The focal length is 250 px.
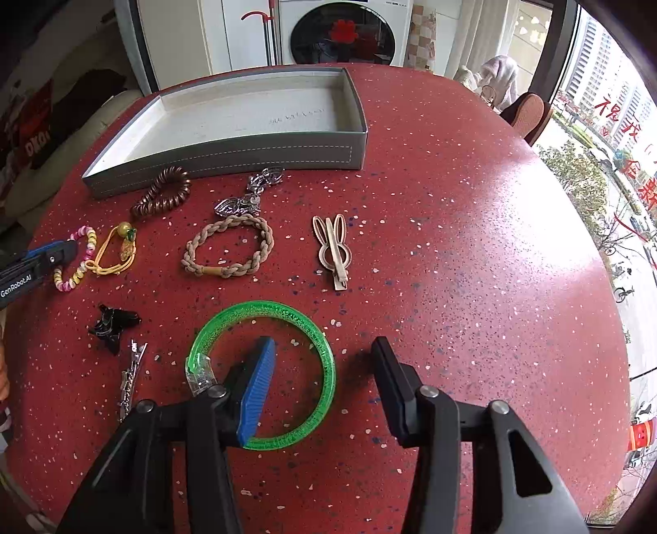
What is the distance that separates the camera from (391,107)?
25.6cm

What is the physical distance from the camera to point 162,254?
6.02 inches

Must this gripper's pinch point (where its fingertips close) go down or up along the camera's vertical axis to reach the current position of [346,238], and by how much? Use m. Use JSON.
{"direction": "up", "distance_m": 0.064}

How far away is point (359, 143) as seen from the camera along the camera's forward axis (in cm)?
16.6

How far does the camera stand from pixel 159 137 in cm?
23.0

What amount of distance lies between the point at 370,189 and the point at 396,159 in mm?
53

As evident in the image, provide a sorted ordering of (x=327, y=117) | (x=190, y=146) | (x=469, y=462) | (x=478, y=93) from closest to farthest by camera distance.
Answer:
(x=469, y=462), (x=190, y=146), (x=327, y=117), (x=478, y=93)

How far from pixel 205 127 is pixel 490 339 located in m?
0.332

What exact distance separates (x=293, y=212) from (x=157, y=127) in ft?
0.914

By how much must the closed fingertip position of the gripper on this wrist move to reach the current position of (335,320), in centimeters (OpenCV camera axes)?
(0.6, -1.5, 0.4)

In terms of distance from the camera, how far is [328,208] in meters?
0.170

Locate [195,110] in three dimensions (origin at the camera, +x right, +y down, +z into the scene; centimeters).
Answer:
(-17.5, -23.6, 25.9)

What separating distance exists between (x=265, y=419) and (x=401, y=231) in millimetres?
140

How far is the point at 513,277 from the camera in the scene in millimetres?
147

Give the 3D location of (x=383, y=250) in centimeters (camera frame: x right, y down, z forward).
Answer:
(3.9, -1.9, 15.4)

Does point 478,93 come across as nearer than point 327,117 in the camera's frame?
No

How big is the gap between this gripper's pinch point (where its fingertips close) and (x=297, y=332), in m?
0.017

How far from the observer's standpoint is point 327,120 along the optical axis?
0.223 m

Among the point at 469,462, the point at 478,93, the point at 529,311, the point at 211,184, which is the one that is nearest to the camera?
the point at 469,462

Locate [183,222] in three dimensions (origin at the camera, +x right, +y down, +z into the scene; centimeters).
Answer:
(-10.3, -4.4, 16.6)

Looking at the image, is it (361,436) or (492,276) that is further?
(492,276)

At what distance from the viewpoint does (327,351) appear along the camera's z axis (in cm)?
11.8

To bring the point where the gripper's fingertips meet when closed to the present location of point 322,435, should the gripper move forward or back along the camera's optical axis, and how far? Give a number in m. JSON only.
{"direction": "back", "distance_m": 0.023}

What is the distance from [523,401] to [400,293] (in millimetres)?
112

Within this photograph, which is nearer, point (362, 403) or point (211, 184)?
point (362, 403)

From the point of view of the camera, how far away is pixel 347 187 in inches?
7.10

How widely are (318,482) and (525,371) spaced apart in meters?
0.140
